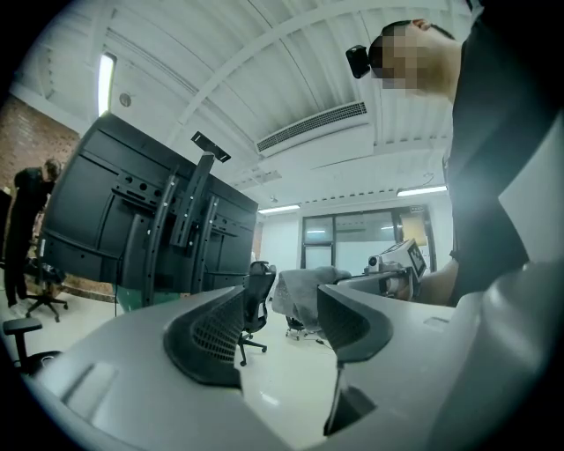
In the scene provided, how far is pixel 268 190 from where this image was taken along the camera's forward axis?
3246 mm

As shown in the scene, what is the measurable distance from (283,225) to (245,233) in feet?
11.63

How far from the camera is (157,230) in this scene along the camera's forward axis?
1.285ft

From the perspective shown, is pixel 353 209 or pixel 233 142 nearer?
pixel 233 142

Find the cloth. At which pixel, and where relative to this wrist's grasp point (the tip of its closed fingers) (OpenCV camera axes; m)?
(304, 294), offset (0.019, 0.031, 0.035)

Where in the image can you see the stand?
(152, 239)

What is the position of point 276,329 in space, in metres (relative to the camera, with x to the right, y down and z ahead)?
(-0.096, 1.923, 2.013)

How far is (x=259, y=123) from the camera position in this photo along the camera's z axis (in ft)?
5.14

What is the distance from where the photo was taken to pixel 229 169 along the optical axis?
251.3 cm

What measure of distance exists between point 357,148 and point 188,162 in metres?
1.82

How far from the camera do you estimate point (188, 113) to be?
118.0 centimetres

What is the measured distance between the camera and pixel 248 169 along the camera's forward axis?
2.15 metres

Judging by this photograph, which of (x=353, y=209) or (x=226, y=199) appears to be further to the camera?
(x=353, y=209)

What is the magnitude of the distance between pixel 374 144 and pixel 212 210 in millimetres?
2359

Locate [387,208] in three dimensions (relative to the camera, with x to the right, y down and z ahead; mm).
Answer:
(2852, -401, 3033)

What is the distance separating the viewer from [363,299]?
60 mm

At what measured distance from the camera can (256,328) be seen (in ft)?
4.11

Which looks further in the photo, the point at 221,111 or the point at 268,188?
the point at 268,188

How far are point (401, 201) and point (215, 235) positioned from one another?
13.523ft
